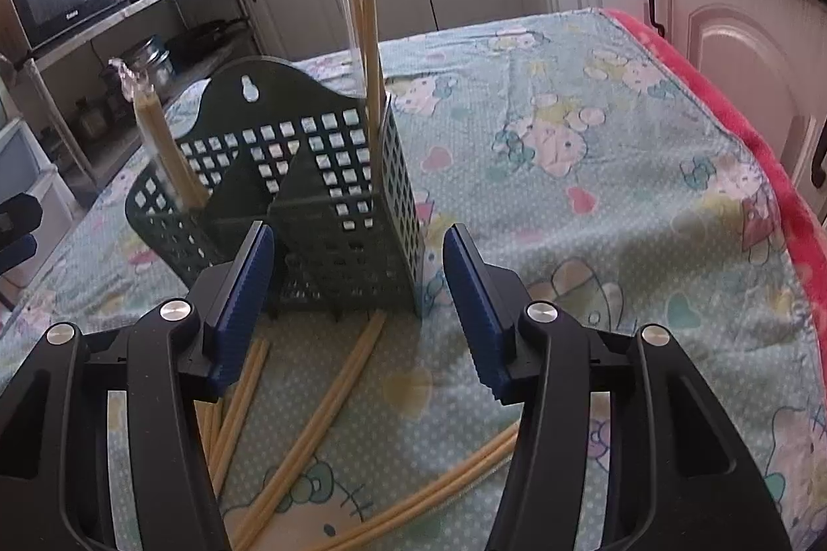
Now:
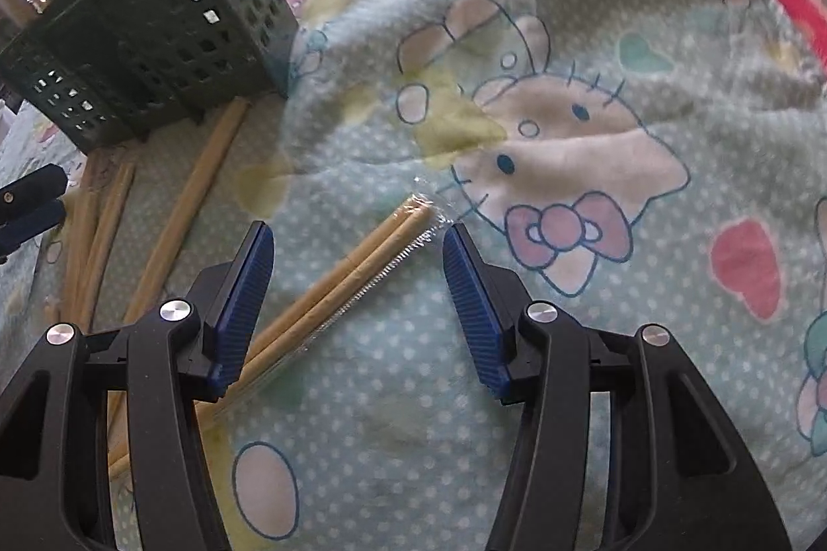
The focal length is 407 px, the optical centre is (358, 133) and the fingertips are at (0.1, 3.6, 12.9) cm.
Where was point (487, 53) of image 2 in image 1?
[580, 310]
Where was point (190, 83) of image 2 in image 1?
[340, 293]
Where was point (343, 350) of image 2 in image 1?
[472, 506]
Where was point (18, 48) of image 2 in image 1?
[169, 220]
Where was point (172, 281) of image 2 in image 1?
[322, 451]
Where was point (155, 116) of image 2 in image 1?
[295, 305]
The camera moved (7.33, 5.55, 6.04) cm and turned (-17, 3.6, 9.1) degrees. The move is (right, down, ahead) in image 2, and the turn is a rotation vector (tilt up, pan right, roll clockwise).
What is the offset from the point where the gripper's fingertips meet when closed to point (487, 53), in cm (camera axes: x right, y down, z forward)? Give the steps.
In image 1: (580, 310)
Lens distortion: too large to triangulate
Depth ≈ 16.6 cm
Right of the camera ≈ 5.5 cm
Down from the camera ≈ -3.4 cm
Offset = (right, down, depth) - fingertips = (5.5, -3.4, 16.6) - (0.1, 3.6, 12.9) = (5.4, -7.0, 3.7) cm
If I closed now, would that point be between the fingertips? no
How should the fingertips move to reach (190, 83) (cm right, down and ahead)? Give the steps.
In image 1: (340, 293)
Lens distortion: too large to triangulate
Depth ≈ 20.4 cm
Right of the camera ≈ -9.0 cm
Down from the camera ≈ -2.7 cm
Offset = (right, down, depth) - fingertips = (-9.0, -2.7, 20.4) - (0.1, 3.6, 12.9) = (-9.1, -6.3, 7.5) cm
If I closed now, would that point be between the fingertips? no
